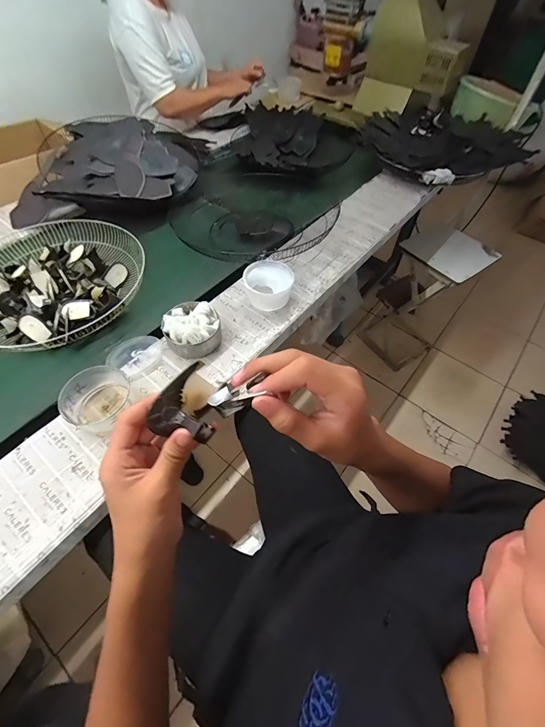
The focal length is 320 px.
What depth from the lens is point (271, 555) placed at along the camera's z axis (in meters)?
0.52

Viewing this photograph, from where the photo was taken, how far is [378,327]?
1952mm

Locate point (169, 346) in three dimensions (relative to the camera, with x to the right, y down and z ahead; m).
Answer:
(-0.223, -0.037, 0.701)

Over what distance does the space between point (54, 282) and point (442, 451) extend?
64.70 inches

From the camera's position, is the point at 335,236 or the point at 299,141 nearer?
the point at 335,236

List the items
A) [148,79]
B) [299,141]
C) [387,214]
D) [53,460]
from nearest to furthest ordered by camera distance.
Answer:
[53,460]
[387,214]
[148,79]
[299,141]

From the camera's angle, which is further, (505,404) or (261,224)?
(505,404)

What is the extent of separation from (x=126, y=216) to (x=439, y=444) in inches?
63.08

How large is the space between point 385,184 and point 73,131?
102.6 cm

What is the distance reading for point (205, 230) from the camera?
39.74 inches

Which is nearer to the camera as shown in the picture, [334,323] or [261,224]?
[261,224]

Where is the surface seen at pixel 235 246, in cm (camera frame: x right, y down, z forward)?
(-10.8, -33.8, 93.1)

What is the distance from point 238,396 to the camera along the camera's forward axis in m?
0.25

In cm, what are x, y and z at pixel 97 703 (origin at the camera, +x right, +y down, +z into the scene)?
(-14.0, 27.2, 25.8)

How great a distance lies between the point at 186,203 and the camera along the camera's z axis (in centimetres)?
103.4

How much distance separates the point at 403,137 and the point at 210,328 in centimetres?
114.2

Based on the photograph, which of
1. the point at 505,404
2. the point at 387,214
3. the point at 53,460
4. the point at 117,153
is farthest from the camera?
the point at 505,404

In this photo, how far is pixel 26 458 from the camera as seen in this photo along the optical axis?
56.8cm

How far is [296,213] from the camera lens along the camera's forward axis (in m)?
1.09

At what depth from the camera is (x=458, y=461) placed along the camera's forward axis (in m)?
1.51

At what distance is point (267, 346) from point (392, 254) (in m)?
1.61

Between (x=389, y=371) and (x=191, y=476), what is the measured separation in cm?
114.3

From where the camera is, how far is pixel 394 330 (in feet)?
6.35
